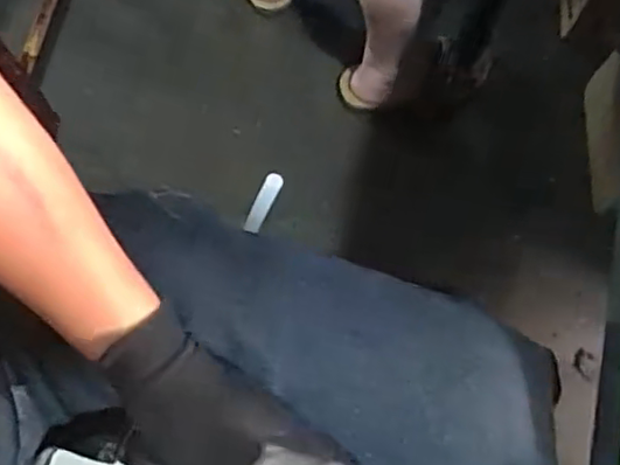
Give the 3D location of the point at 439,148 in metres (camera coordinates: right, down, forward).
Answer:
(0.211, -0.137, 1.171)

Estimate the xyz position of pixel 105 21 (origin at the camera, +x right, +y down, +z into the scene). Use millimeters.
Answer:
(-387, -400, 1308)

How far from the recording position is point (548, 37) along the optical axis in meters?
1.138

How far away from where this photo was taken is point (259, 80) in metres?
1.252

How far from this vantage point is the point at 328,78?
3.991 ft

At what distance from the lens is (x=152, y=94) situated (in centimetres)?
129.0

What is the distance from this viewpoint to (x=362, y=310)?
42.6 centimetres

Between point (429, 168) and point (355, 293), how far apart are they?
0.771 m

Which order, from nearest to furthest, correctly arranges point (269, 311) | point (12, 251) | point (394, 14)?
point (12, 251) → point (269, 311) → point (394, 14)

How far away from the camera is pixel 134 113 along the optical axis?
1.286 meters

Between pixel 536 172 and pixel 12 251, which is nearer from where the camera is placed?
pixel 12 251

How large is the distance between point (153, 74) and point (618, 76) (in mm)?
782

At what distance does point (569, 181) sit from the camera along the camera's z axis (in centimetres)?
109.5

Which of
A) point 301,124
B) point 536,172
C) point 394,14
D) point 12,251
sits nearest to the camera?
point 12,251

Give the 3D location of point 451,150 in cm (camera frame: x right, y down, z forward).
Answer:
(22.9, -13.4, 116.5)

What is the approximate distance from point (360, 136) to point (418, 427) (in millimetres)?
858

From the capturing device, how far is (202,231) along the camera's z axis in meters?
0.466

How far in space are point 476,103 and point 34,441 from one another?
0.911 m

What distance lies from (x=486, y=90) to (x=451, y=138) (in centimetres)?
9.3

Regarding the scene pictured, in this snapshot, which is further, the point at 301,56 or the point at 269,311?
the point at 301,56

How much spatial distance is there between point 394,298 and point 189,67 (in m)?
0.966

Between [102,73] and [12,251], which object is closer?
[12,251]

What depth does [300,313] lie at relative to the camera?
1.392ft
